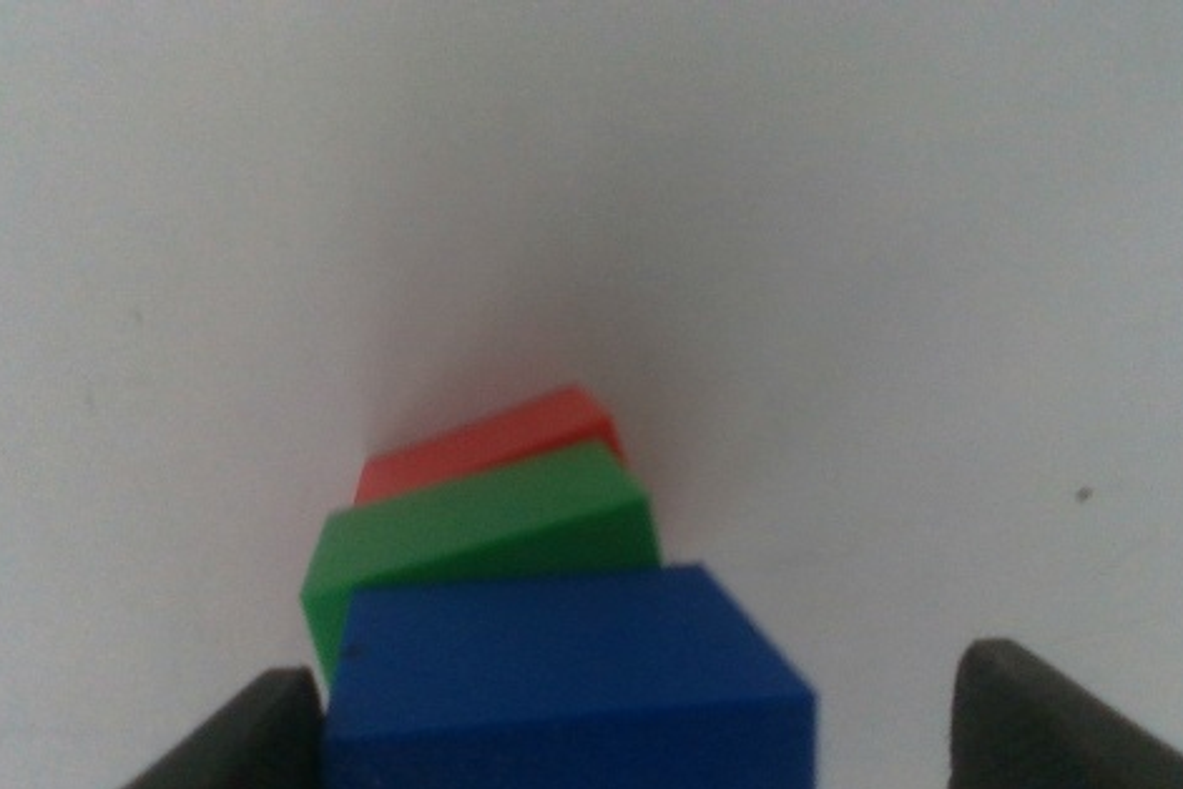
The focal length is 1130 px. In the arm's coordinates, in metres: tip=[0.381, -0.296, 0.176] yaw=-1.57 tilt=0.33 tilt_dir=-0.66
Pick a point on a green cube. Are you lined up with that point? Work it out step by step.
Green cube: pixel (548, 516)
Where the gripper would land: (658, 721)
Error right in the image ≈ -0.004 m
Error up in the image ≈ 0.014 m
Image right, in the arm's axes = (cos(yaw), sin(yaw)) = (cos(-1.57), sin(-1.57)) = (0.001, -1.000)
Image up, in the arm's axes = (-sin(yaw), cos(yaw)) = (1.000, 0.001)
Move = error right · image right + error up · image up = -0.004 · (0.001, -1.000) + 0.014 · (1.000, 0.001) = (0.014, 0.004) m
Target = tip + move = (0.381, -0.296) + (0.014, 0.004) = (0.395, -0.292) m
Distance to move = √(0.014² + 0.004²) = 0.015 m
Lined up (within 0.02 m)? 0.015 < 0.02, so yes
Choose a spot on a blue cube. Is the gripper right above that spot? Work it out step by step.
Blue cube: pixel (571, 737)
Where the gripper would land: (658, 721)
Error right in the image ≈ -0.010 m
Error up in the image ≈ 0.000 m
Image right, in the arm's axes = (cos(yaw), sin(yaw)) = (cos(-1.57), sin(-1.57)) = (0.001, -1.000)
Image up, in the arm's axes = (-sin(yaw), cos(yaw)) = (1.000, 0.001)
Move = error right · image right + error up · image up = -0.010 · (0.001, -1.000) + 0.000 · (1.000, 0.001) = (0.000, 0.010) m
Target = tip + move = (0.381, -0.296) + (0.000, 0.010) = (0.381, -0.286) m
Distance to move = √(0.000² + 0.010²) = 0.010 m
Lined up (within 0.02 m)? 0.010 < 0.02, so yes
